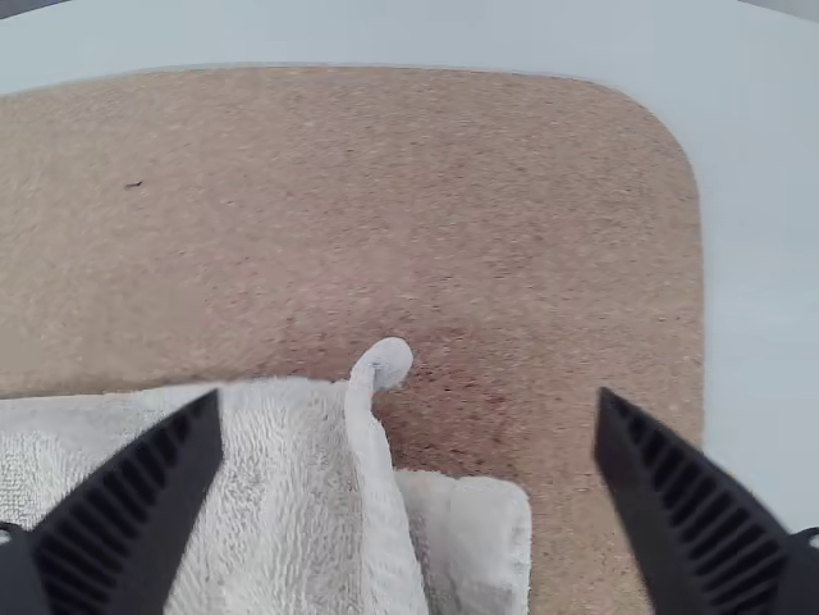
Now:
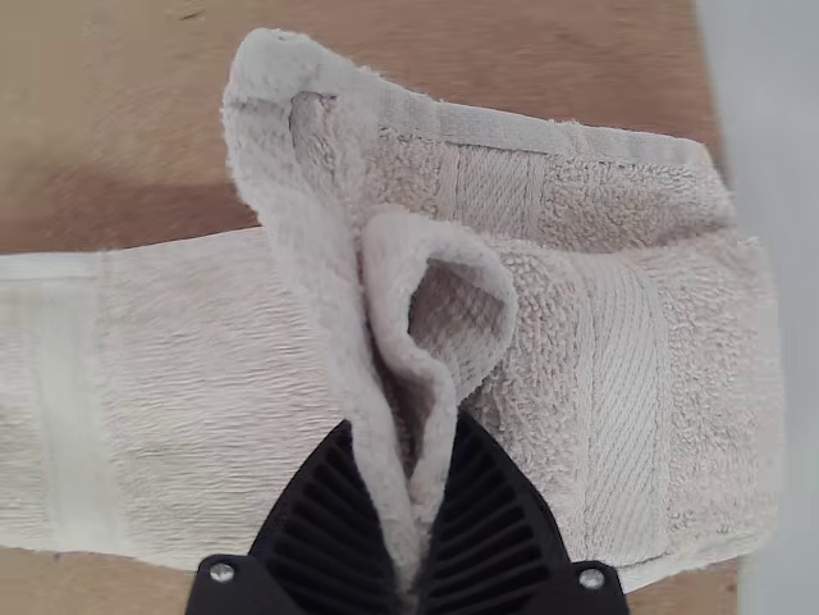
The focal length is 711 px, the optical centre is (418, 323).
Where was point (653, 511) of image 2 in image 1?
out of view
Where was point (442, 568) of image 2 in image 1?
on the gripper
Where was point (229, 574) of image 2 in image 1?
on the gripper
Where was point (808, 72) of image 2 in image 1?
out of view
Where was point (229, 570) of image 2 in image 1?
on the gripper
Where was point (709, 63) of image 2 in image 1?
[714, 266]
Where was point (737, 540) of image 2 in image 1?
out of view
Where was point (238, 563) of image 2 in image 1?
on the gripper
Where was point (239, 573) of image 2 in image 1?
on the gripper
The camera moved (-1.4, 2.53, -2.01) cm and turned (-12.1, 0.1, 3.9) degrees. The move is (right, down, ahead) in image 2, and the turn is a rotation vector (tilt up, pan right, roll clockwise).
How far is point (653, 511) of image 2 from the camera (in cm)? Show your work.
In image 1: out of view, so can't triangulate
Depth ≈ 16.5 cm
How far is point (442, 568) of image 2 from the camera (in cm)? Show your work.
In image 1: it moves with the camera, so can't triangulate
Depth ≈ 10.6 cm
